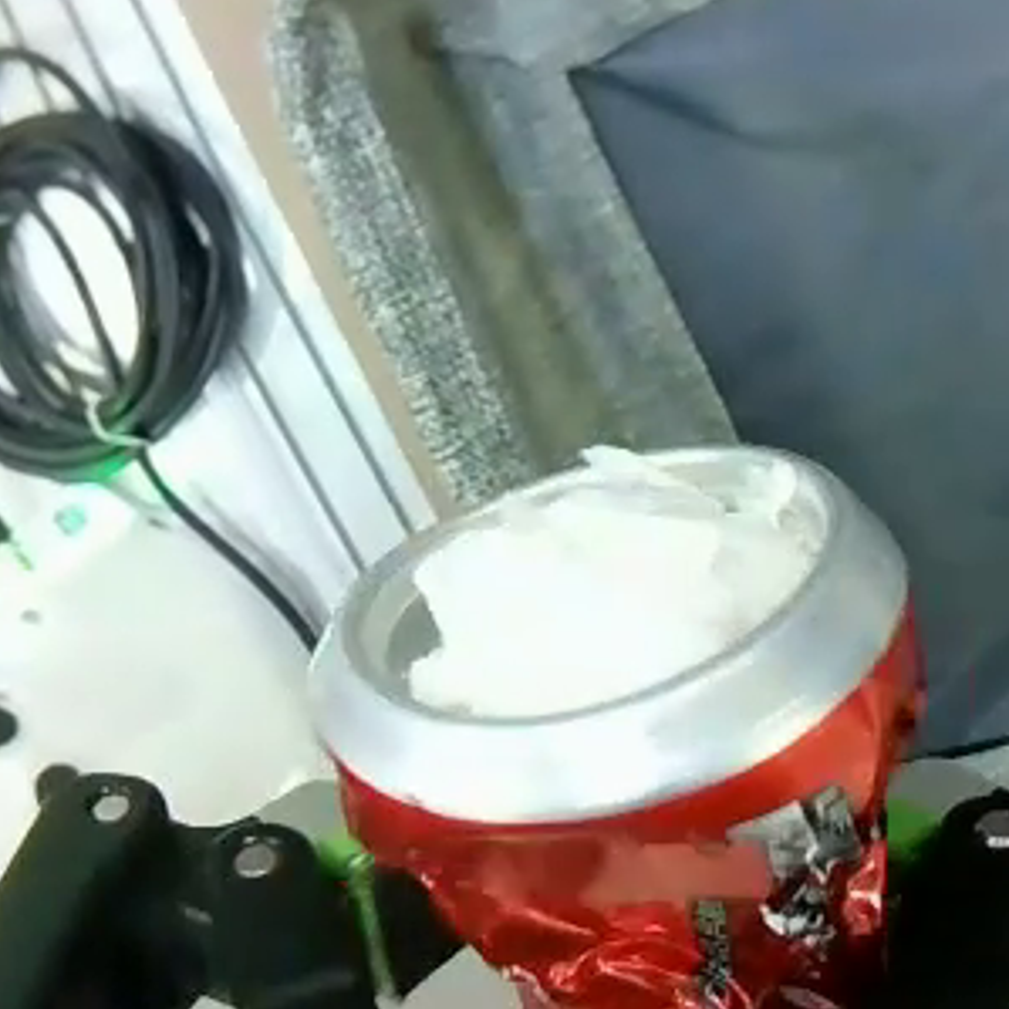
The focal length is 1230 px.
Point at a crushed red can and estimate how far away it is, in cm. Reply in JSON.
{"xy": [663, 855], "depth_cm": 9.3}
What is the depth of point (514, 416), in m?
0.237
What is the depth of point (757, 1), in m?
0.256
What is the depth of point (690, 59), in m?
0.262
